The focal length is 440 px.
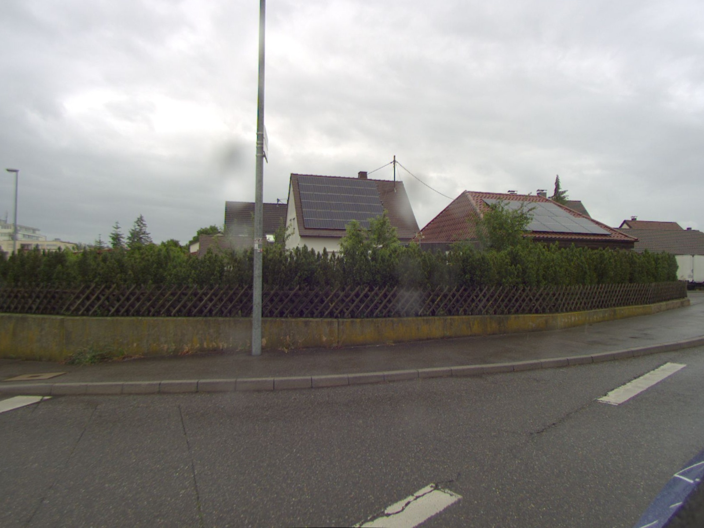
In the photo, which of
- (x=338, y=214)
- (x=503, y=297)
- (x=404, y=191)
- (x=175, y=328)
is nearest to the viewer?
(x=175, y=328)

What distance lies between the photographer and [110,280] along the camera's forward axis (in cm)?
792

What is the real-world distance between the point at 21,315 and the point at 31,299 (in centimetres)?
47

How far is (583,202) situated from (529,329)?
51.4 m

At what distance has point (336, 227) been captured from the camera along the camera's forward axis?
1218 inches

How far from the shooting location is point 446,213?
23.2 m

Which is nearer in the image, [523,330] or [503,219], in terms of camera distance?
[523,330]

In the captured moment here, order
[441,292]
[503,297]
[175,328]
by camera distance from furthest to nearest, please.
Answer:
[503,297]
[441,292]
[175,328]

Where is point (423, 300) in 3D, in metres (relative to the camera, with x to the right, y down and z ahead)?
(1.37, 0.69, 8.53)

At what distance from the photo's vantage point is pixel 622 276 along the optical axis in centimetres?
1213

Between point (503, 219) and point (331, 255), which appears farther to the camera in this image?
point (503, 219)

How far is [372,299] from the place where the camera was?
8354 mm

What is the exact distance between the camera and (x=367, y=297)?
845cm

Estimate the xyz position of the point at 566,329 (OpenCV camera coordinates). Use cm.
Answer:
(468, 137, 973)

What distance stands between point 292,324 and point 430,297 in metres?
2.75

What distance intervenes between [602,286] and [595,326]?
7.44 feet

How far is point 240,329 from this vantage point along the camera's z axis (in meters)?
7.79

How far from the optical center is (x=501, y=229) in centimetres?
1495

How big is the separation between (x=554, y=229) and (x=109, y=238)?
117 feet

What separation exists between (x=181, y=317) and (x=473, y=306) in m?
5.76

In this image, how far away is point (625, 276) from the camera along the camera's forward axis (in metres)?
12.4

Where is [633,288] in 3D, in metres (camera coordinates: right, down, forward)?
(7.64, 0.65, 12.14)

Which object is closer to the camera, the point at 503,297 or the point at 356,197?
the point at 503,297
